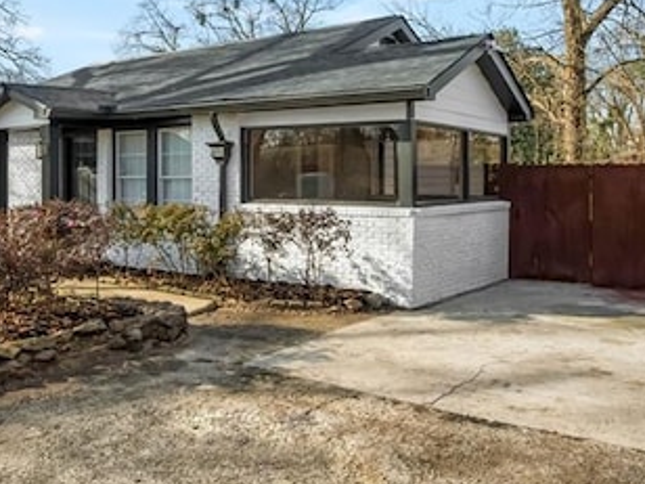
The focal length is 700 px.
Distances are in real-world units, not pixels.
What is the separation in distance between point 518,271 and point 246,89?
5496 mm

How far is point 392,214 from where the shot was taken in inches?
354

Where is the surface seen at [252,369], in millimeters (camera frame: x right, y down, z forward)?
(-631, 1091, 6181)

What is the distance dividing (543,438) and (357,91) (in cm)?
513

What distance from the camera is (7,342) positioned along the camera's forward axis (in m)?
5.86

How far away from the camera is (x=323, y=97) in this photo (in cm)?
900

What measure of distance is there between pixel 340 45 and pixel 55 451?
952cm

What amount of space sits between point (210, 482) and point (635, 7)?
257 inches

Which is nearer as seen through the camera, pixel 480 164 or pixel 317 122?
pixel 317 122

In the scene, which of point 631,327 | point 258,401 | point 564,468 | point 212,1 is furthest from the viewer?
point 212,1

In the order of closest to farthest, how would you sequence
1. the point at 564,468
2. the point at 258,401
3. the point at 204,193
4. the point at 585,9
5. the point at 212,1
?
the point at 564,468, the point at 258,401, the point at 204,193, the point at 585,9, the point at 212,1

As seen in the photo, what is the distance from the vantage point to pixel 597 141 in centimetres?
1995

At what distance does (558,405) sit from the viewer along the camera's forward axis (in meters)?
5.54

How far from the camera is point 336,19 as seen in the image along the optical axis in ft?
101

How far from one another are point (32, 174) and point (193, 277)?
3.91 m

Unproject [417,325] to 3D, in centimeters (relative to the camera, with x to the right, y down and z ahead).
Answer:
(102, 91, 819)

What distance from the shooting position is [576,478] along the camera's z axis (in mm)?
4252

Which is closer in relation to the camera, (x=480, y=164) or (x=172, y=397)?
(x=172, y=397)

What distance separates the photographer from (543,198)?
11957mm

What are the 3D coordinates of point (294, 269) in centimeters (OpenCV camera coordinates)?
(-42, 35, 976)

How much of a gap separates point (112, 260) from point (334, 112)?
4.65 meters

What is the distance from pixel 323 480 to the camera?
400 cm
